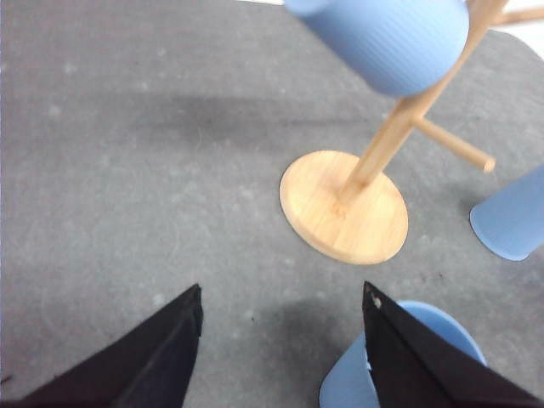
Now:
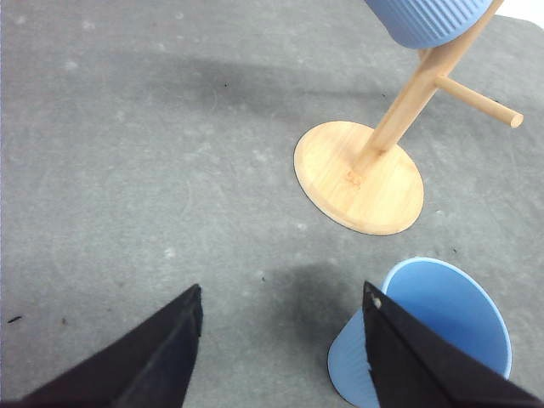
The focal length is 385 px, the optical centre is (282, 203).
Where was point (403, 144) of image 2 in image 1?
[386, 170]
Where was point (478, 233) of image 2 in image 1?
[464, 256]
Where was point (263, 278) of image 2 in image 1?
[252, 318]
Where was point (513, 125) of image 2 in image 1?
[486, 169]
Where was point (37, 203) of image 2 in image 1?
[25, 258]
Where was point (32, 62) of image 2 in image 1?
[16, 111]
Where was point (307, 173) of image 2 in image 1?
[292, 207]
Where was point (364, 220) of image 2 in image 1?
[350, 252]
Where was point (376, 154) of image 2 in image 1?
[360, 186]
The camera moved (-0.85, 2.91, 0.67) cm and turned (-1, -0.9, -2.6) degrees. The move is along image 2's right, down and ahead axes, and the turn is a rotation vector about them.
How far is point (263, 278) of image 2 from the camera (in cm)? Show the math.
Same point in image 1: (252, 318)
Lens distortion: small
Without the rotation = (252, 318) rotated by (1, 0.9, 2.6) degrees = (253, 309)
Disparity in y = 309 - 278 = 31 px
Pixels from centre = 309 - 203 = 106 px
Depth = (focal length * move down - pixels from centre * move ahead) / disparity = (385 * 2.91 - 106 * 0.67) / 31 = (1120.35 - 71.02) / 31 = 1049.33 / 31 = 33.8 cm
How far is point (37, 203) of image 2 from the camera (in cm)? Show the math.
Same point in image 1: (25, 258)
Lens distortion: small
Without the rotation = (25, 258) rotated by (1, 0.9, 2.6) degrees = (32, 239)
Disparity in y = 239 - 203 = 36 px
Pixels from centre = 239 - 203 = 36 px
Depth = (focal length * move down - pixels from centre * move ahead) / disparity = (385 * 2.91 - 36 * 0.67) / 36 = (1120.35 - 24.12) / 36 = 1096.23 / 36 = 30.5 cm
